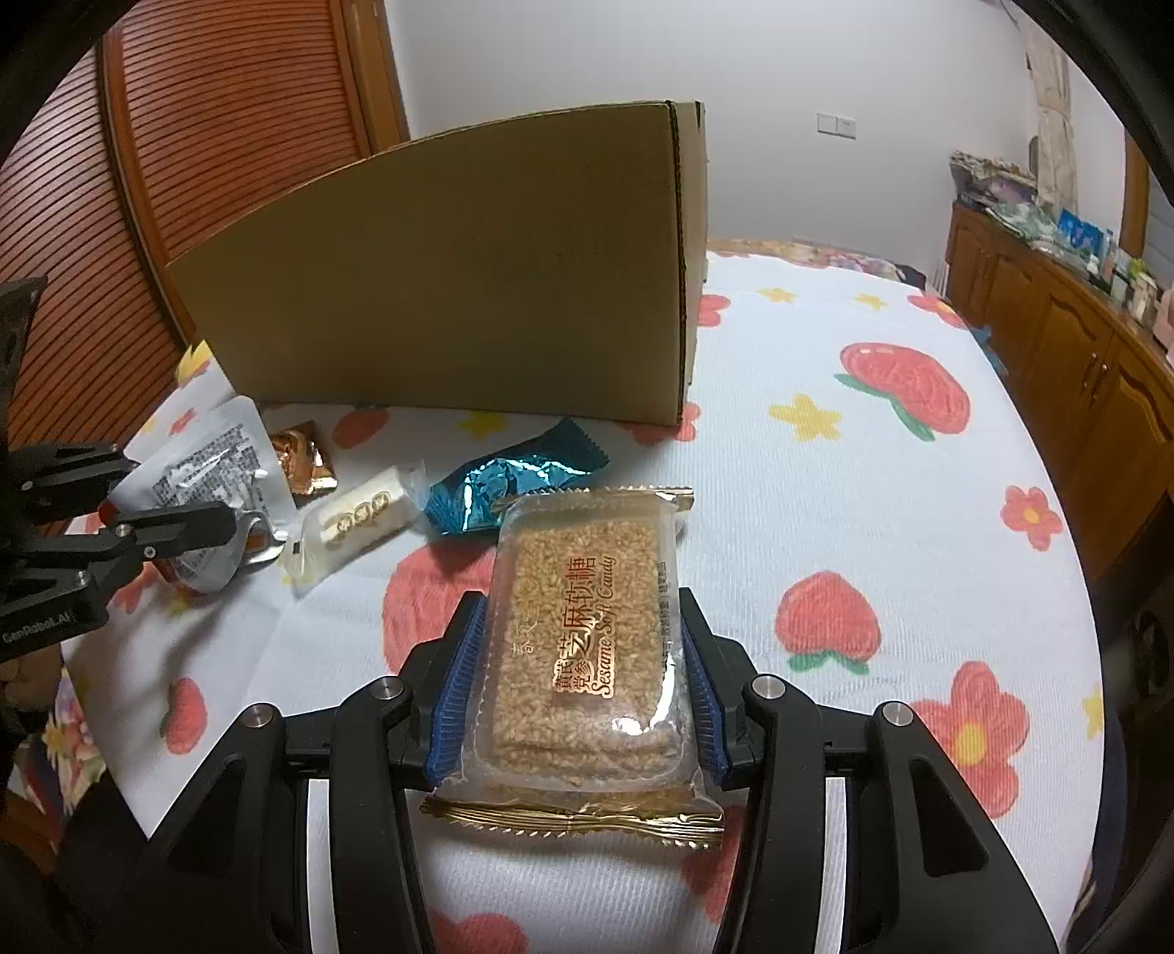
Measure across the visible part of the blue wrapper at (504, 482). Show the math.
Physical span ~ 6.3 cm
Endpoints: (432, 522), (588, 436)
Span in the image = sqrt((588 - 432)**2 + (522 - 436)**2) = 178 px
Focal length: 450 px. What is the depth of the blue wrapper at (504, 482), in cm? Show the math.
Depth = focal length * physical span / span in the image = 450 * 6.3 / 178 = 15.9 cm
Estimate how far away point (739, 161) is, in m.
1.43
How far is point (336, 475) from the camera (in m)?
0.19
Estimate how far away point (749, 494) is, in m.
0.15
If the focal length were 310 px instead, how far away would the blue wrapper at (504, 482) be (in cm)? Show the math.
Depth = focal length * physical span / span in the image = 310 * 6.3 / 178 = 11.0 cm
